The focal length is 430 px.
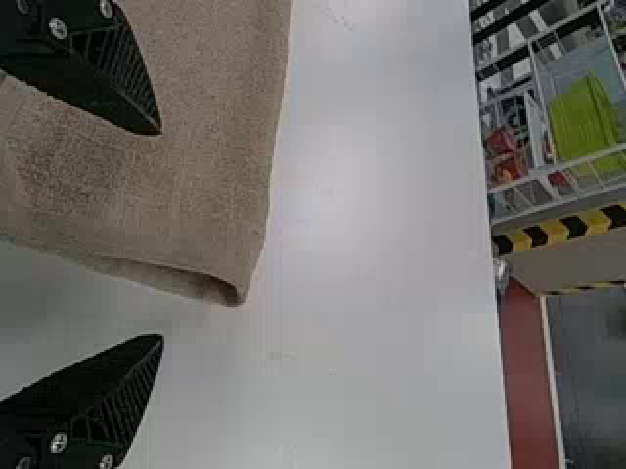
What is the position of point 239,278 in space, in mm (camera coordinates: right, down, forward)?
(-42, 25, 244)

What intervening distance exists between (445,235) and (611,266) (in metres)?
2.518

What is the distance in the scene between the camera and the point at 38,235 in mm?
194

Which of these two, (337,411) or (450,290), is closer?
(337,411)

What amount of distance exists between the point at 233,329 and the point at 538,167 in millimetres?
2115

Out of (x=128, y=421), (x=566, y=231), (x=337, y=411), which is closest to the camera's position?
(x=128, y=421)

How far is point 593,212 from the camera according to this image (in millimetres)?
2066

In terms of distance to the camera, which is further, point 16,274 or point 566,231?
point 566,231

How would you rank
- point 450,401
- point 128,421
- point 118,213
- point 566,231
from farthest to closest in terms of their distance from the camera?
point 566,231 → point 450,401 → point 118,213 → point 128,421

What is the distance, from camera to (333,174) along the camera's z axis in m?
0.359

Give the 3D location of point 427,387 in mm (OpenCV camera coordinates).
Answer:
(100, 134, 368)

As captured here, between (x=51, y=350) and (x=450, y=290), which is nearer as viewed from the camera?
(x=51, y=350)

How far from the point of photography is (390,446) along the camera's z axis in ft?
1.039

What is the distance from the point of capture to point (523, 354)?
8.182 feet

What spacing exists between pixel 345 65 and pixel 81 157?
0.282m

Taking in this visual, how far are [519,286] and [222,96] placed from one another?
286.5cm

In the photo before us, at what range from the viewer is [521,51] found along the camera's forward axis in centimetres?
200.8

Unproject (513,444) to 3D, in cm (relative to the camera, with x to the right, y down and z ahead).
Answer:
(101.9, 106.9, 211.3)

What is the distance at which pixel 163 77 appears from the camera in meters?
0.262

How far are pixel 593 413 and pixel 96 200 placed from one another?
386.9cm

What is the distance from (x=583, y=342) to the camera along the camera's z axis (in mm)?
3393

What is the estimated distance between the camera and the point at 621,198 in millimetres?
1979

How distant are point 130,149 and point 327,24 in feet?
0.880
